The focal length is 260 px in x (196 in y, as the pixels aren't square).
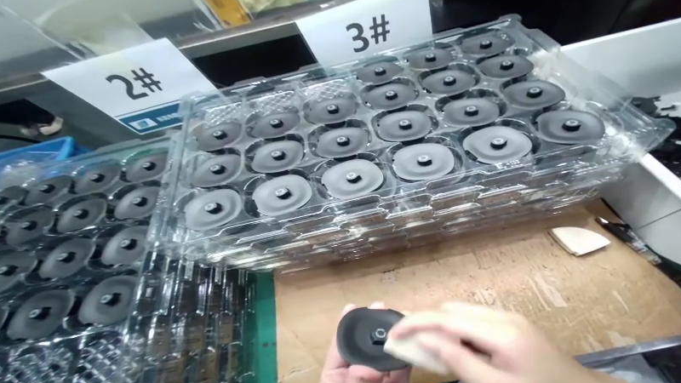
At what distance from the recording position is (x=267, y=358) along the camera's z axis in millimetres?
331

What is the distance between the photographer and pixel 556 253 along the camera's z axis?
0.282 m

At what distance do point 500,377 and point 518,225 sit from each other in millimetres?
281

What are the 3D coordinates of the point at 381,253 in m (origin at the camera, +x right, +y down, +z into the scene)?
(0.059, 0.118, 0.361)

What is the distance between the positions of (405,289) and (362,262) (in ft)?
0.258

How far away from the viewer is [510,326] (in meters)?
0.120

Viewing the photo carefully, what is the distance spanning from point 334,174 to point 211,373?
1.001 ft

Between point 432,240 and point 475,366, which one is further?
point 432,240

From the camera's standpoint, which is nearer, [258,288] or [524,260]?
[524,260]

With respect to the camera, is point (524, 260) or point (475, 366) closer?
point (475, 366)

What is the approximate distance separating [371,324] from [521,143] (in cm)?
25.5

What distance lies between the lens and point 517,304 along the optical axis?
0.262m

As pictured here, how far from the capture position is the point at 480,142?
251 millimetres

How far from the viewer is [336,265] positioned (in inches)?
14.91

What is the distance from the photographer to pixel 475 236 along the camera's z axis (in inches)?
13.13

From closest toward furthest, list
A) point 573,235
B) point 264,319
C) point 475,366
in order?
1. point 475,366
2. point 573,235
3. point 264,319

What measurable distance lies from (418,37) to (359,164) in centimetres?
40.0

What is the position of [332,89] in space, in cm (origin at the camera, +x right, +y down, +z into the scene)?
(-0.4, -18.8, 42.0)

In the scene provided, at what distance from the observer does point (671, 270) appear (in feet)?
0.720

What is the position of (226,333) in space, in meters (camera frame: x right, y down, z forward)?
(-0.133, 0.222, 0.319)

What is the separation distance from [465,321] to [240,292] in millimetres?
337

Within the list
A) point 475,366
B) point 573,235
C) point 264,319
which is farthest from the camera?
point 264,319

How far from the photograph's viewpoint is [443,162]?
0.253 metres
